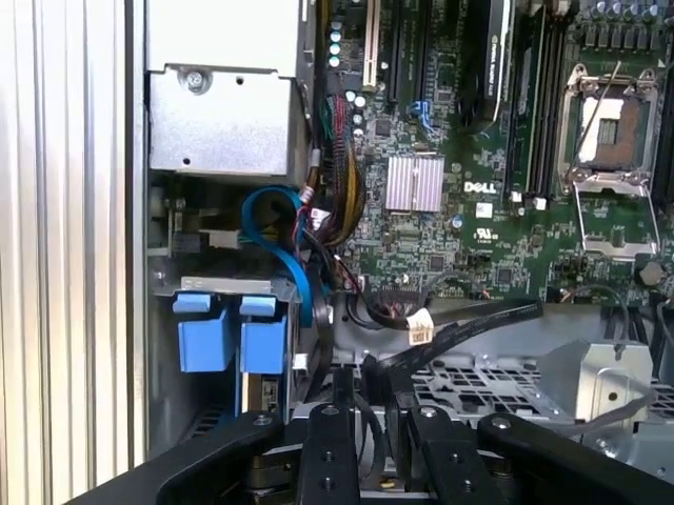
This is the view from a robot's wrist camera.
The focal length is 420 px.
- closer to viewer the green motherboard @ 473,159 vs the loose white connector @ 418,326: The loose white connector.
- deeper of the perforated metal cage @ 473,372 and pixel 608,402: The perforated metal cage @ 473,372.
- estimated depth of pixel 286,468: 10.7 centimeters.
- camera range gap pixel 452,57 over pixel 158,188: 11.9 centimeters.
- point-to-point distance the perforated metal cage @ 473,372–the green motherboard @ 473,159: 17.6 centimeters.
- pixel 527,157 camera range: 30.5 centimeters.
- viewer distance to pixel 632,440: 27.8 centimeters.
